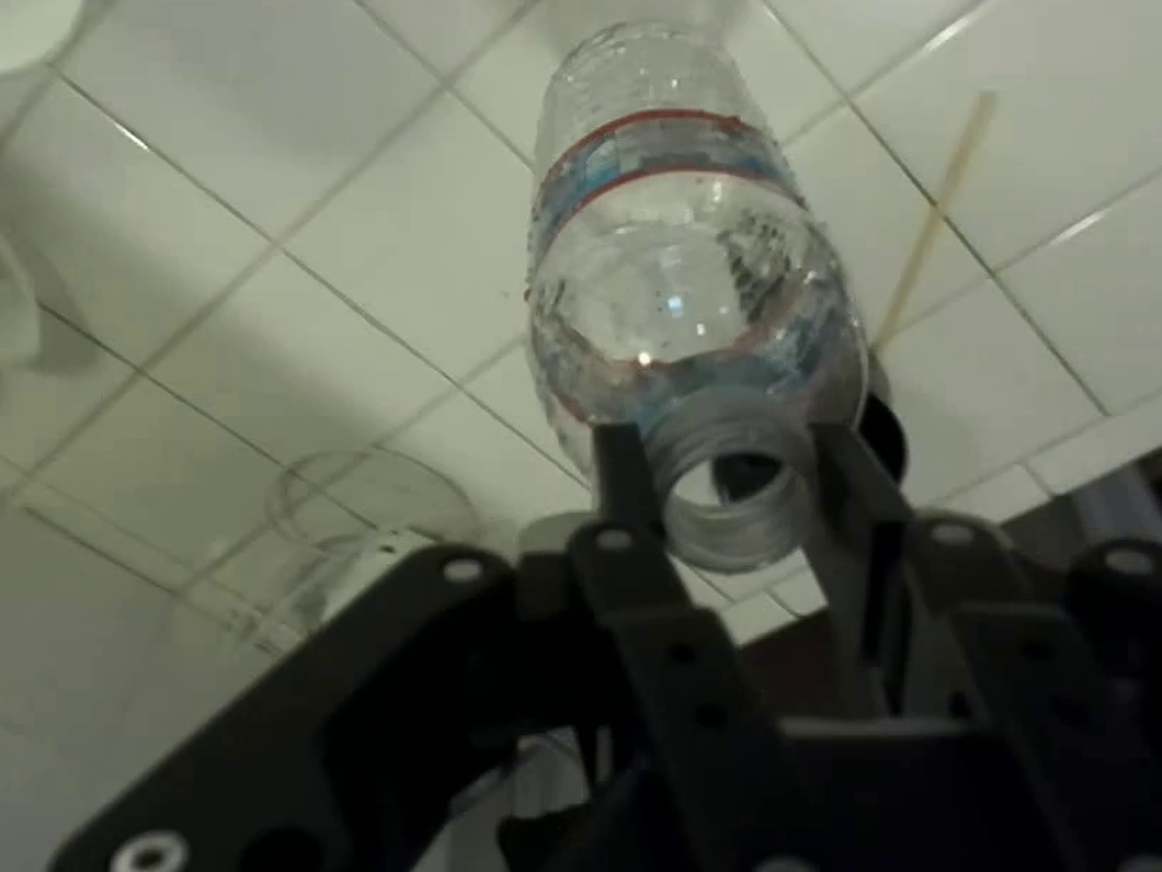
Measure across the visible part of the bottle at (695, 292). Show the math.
True size ≈ 6.1 cm
Edge pixels: (536, 378), (821, 225)
Apparent size = √((821 − 536)² + (378 − 225)²) = 323 px
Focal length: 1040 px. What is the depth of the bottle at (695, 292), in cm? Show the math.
Distance from the camera = focal length × true size / apparent size = 1040 × 6.1 / 323 = 19.6 cm
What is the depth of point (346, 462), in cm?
55.1
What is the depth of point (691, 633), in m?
0.100
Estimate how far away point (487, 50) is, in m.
0.404
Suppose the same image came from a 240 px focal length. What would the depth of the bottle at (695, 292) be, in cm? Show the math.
Distance from the camera = focal length × true size / apparent size = 240 × 6.1 / 323 = 4.5 cm
